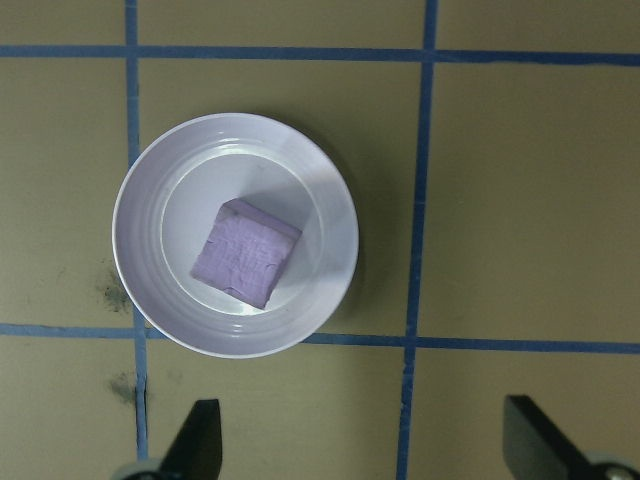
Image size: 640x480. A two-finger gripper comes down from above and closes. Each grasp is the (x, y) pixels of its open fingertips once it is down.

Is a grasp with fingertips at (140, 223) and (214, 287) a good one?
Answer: No

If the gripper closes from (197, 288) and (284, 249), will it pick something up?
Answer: No

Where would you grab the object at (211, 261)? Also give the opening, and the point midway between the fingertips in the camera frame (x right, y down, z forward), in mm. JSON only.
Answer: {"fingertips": [[204, 227], [297, 272]], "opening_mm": 86, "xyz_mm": [-62, 11, 384]}

